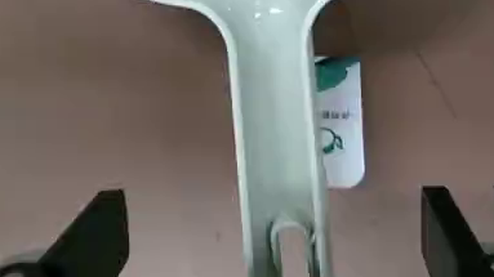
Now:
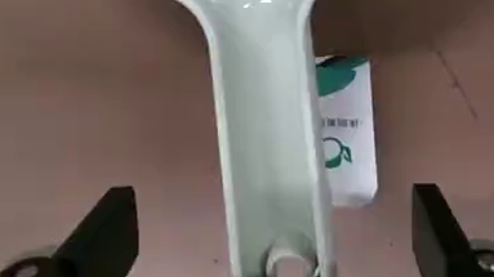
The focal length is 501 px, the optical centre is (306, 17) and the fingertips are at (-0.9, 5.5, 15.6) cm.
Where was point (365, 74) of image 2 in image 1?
[356, 72]
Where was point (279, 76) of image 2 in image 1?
[285, 77]
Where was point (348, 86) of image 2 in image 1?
[341, 84]
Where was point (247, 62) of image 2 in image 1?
[258, 67]
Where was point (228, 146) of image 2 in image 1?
[243, 145]
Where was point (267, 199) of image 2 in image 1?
[274, 190]
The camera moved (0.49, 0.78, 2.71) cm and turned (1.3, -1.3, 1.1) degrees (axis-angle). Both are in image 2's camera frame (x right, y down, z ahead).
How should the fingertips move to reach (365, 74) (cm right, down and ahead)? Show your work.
Match in image 1: (356, 72)
Lens distortion: small
With the camera's turn undone = (356, 72) rotated by (-1.3, 1.3, -1.1) degrees = (369, 83)
Shift in y = 83 - 74 = 9 px, too small to triangulate
Estimated depth ≈ 20.8 cm
Right of the camera = (x - centre x) * depth / focal length = (365 - 306) * 20.8 / 501 = 2.4 cm
Down from the camera = (y - centre y) * depth / focal length = (74 - 17) * 20.8 / 501 = 2.4 cm
From the fingertips = (right, down, depth) - fingertips = (2.4, 2.4, 20.8) - (-0.9, 5.5, 15.6) = (3.3, -3.1, 5.2) cm
Between the fingers? no
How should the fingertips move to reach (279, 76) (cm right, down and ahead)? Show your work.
Match in image 1: (285, 77)
Lens distortion: small
With the camera's turn undone = (285, 77) rotated by (-1.3, 1.3, -1.1) degrees = (298, 89)
Shift in x = 298 - 279 = 19 px
Pixels from centre = 298 - 306 = -8 px
Depth = (focal length * move right - pixels from centre * move ahead) / shift = (501 * 0.49 - (-8) * 2.71) / 19 = (245.49 - (-21.68)) / 19 = 267.17 / 19 = 14.1 cm
Right of the camera = (x - centre x) * depth / focal length = (279 - 306) * 14.1 / 501 = -0.8 cm
Down from the camera = (y - centre y) * depth / focal length = (76 - 17) * 14.1 / 501 = 1.7 cm
From the fingertips = (right, down, depth) - fingertips = (-0.8, 1.7, 14.1) - (-0.9, 5.5, 15.6) = (0.1, -3.8, -1.5) cm
Between the fingers? no
